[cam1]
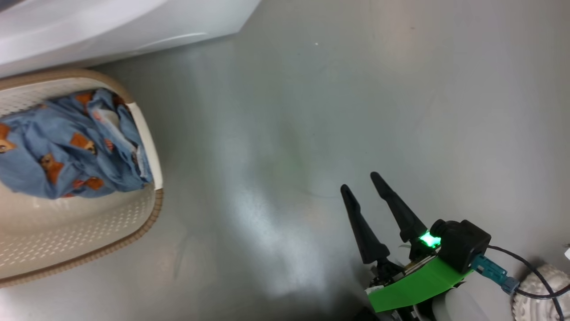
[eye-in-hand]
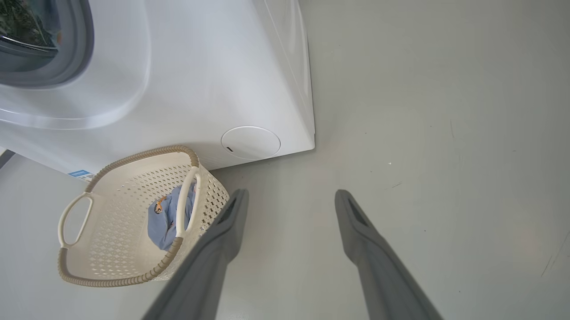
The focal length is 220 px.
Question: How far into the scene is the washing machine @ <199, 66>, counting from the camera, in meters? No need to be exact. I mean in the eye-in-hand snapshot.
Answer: 0.25

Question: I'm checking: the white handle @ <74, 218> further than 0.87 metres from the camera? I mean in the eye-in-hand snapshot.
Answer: No

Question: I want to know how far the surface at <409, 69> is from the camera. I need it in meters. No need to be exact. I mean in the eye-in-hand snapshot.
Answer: 0.45

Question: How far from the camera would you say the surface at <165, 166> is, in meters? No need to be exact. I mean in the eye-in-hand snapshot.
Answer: 0.43

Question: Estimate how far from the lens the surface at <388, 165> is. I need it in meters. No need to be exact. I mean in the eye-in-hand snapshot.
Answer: 0.37

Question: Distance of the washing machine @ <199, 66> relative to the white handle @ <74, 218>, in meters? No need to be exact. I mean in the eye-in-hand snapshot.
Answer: 0.42

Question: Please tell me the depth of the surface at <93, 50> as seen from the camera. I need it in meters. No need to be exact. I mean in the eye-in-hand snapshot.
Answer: 0.25

